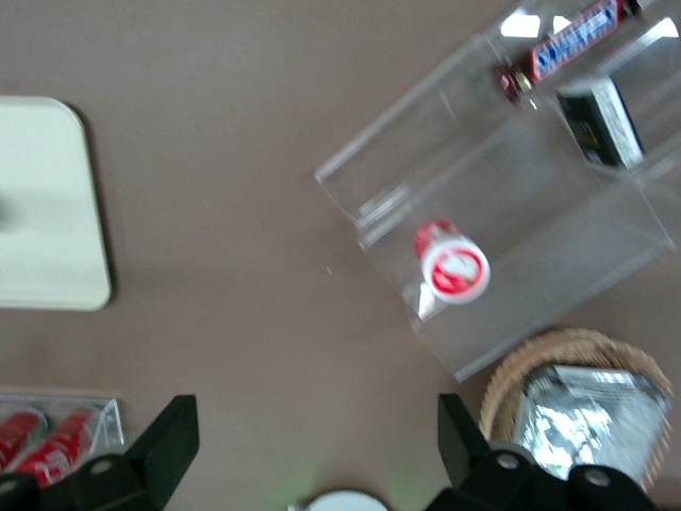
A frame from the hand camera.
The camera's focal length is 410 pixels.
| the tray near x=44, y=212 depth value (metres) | 0.515 |
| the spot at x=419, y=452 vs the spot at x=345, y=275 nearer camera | spot at x=345, y=275 |
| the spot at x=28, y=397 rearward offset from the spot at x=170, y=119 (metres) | 0.129 |
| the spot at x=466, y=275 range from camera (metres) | 0.349 |
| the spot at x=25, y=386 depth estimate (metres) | 0.603 |
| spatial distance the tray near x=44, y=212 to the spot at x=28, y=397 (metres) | 0.297 |
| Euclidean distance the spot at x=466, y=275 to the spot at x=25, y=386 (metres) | 0.657 |
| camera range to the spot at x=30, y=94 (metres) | 0.472 |
